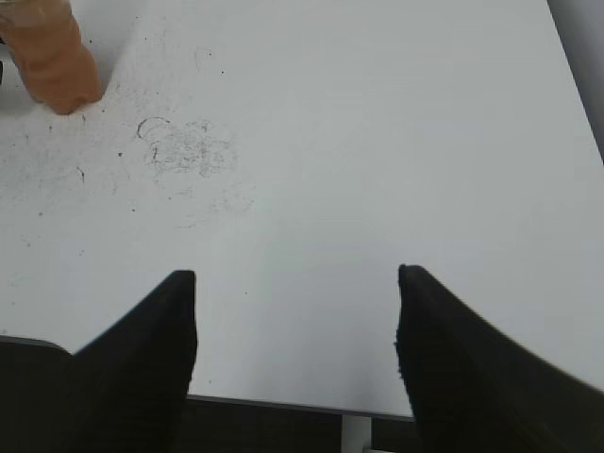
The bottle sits 322 mm from the gripper's fingertips.
